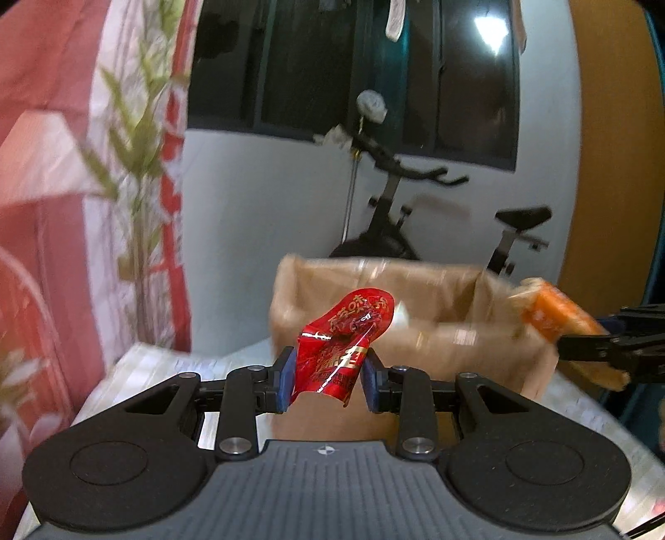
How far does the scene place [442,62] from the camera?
1348 mm

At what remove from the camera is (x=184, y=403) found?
77 millimetres

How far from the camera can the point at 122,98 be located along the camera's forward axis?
0.398 metres

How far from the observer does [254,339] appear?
146.4 centimetres

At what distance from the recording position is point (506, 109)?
1172 millimetres

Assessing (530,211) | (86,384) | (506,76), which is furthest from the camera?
(506,76)

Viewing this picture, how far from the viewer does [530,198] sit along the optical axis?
1145 mm

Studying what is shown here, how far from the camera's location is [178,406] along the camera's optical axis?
74 mm

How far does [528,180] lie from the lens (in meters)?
1.136

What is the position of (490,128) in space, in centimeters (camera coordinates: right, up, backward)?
(82.4, 77.0, -126.7)

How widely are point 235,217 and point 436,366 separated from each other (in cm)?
112.7

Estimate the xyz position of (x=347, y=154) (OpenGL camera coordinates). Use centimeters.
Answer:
(11.9, 72.0, -165.5)

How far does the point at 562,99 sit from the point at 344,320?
1.552 metres

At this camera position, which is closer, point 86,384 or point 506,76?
point 86,384

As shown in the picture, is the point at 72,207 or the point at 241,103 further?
the point at 241,103

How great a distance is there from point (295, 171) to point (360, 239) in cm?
45.3

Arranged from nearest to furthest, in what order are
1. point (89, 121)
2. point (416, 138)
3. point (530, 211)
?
point (89, 121), point (530, 211), point (416, 138)

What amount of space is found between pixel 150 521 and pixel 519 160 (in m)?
1.559

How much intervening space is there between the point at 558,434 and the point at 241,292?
4.421 feet

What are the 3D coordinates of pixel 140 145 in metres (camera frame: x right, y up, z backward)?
(-0.375, 0.276, -0.503)

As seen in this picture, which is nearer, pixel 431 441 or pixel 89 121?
pixel 431 441

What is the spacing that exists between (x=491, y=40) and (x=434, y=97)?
52.2cm

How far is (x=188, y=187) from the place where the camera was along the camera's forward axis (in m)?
1.003
